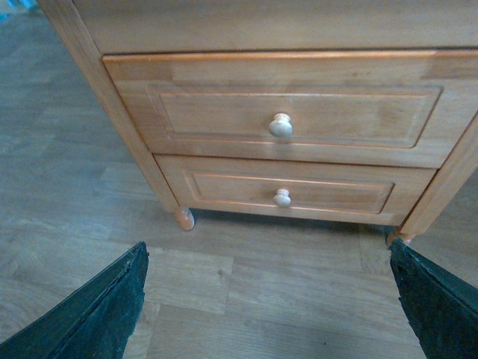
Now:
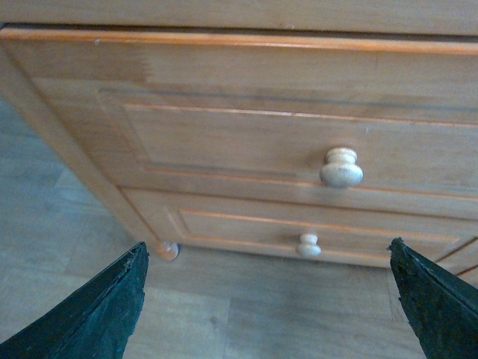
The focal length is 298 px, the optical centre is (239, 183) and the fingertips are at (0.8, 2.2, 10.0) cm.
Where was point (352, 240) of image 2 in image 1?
[313, 193]
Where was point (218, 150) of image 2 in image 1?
[213, 120]
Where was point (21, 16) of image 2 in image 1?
[114, 50]
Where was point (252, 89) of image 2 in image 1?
[226, 81]
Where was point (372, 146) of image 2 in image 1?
[297, 111]
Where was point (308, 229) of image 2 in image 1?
[280, 183]
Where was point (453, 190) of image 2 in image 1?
[356, 141]
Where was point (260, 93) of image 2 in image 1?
[230, 83]
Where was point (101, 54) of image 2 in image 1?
[151, 66]
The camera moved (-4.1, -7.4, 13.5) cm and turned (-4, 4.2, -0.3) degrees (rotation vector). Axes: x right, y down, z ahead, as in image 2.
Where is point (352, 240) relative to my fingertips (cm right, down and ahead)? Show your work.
In image 1: (313, 193)
Lens distortion: small
With the camera's turn undone = (313, 193) rotated by (4, -4.2, 0.3) degrees = (290, 173)
Parallax in y = 173 - 240 = -67 px
Pixels from centre = 173 - 183 = -10 px
Depth = (focal length * move down - pixels from centre * move ahead) / parallax = (298 * (-7.4) - (-10) * 13.5) / (-67) = (-2205.2 - (-135)) / (-67) = -2070.2 / (-67) = 30.9 cm
Right of the camera: about 11.9 cm
Down from the camera: about 6.0 cm
Offset = (right, down, depth) - fingertips = (11.9, 6.0, 30.9) - (0.8, 2.2, 10.0) = (11.1, 3.8, 20.9) cm
Would closing now pinch that exact spot? no
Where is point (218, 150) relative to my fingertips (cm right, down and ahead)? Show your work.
In image 1: (213, 120)
Lens distortion: small
With the camera's turn undone = (213, 120) rotated by (4, -4.2, 0.3) degrees = (191, 97)
Parallax in y = 97 - 150 = -53 px
Pixels from centre = 97 - 183 = -86 px
Depth = (focal length * move down - pixels from centre * move ahead) / parallax = (298 * (-7.4) - (-86) * 13.5) / (-53) = (-2205.2 - (-1161)) / (-53) = -1044.2 / (-53) = 19.7 cm
Right of the camera = (x - centre x) * depth / focal length = (218 - 239) * 19.7 / 298 = -1.4 cm
Down from the camera = (y - centre y) * depth / focal length = (150 - 183) * 19.7 / 298 = -2.2 cm
Offset = (right, down, depth) - fingertips = (-1.4, -2.2, 19.7) - (0.8, 2.2, 10.0) = (-2.2, -4.4, 9.7) cm
Would closing now pinch that exact spot? no
